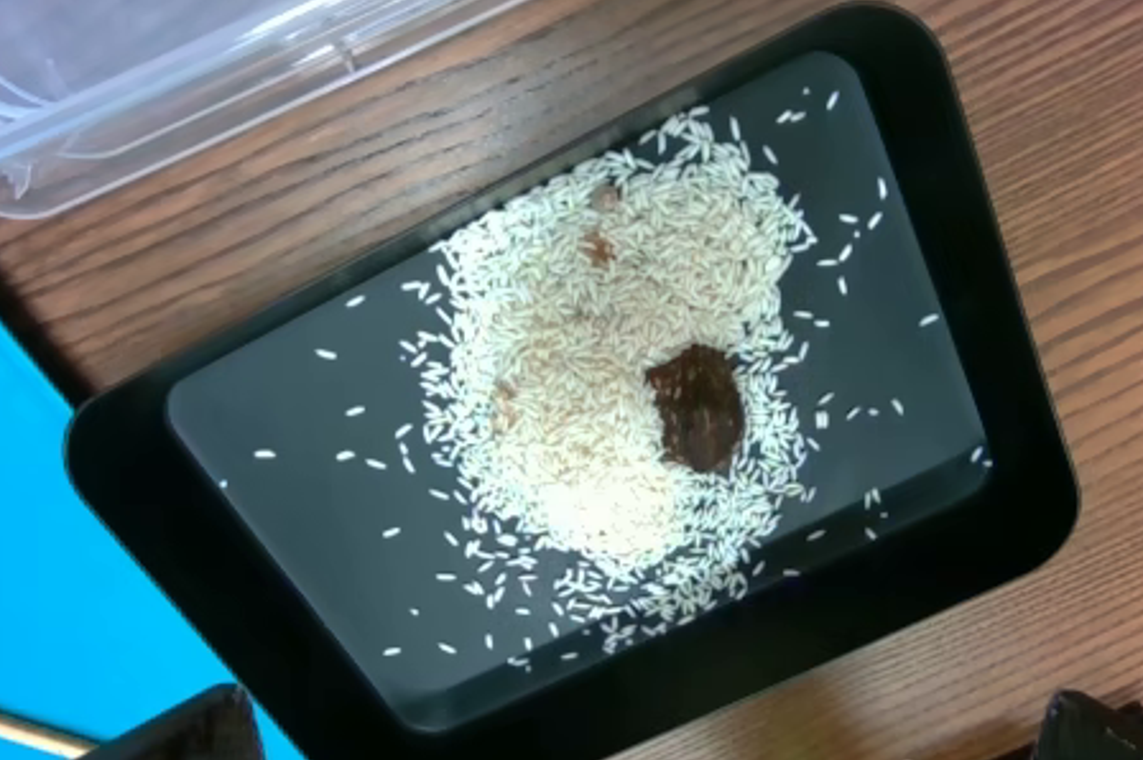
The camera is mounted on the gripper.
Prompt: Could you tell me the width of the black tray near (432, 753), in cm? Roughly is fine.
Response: The black tray near (432, 753) is roughly 19 centimetres across.

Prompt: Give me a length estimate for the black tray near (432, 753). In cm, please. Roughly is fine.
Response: The actual length of the black tray near (432, 753) is close to 27 centimetres.

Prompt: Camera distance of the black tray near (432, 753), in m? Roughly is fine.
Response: Along the camera's viewing axis, the black tray near (432, 753) is 0.32 metres out.

